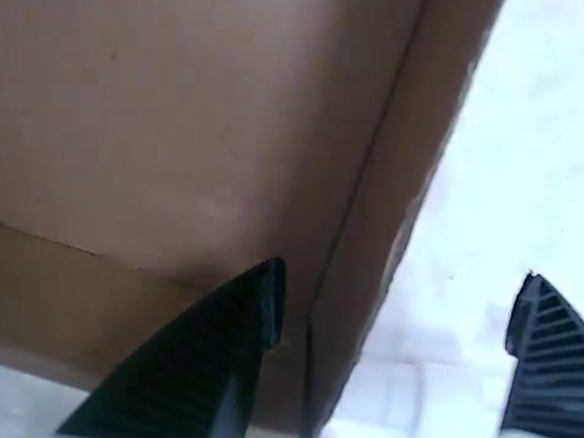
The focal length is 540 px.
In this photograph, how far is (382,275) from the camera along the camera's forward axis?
0.11 meters

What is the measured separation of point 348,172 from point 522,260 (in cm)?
5.5

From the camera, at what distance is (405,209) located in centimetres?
10.5

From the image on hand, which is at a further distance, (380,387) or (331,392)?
(380,387)

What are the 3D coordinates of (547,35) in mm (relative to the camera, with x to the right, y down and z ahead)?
(66, -47, 137)

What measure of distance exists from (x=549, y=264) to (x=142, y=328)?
111mm

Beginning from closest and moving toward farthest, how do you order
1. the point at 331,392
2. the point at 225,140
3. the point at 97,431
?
1. the point at 97,431
2. the point at 331,392
3. the point at 225,140

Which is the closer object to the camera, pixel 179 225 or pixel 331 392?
pixel 331 392

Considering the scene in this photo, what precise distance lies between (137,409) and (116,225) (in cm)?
8.0

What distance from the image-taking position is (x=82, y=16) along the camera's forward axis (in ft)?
0.47

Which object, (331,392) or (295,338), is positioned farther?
(295,338)

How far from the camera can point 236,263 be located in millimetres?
158

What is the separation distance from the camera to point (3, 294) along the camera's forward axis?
0.14m

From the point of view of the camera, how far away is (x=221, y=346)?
103 mm

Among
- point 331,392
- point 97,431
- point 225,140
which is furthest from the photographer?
point 225,140

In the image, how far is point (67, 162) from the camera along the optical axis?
153mm

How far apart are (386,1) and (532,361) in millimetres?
93

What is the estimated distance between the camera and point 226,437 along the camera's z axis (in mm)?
94

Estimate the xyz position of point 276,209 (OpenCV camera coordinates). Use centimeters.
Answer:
(-0.4, -0.3, 15.3)

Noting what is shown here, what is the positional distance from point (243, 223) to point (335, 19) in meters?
0.06

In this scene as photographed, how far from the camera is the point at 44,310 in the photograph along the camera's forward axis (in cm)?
13.6

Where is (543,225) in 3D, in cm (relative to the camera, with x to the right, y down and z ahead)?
(7.0, 0.2, 14.7)
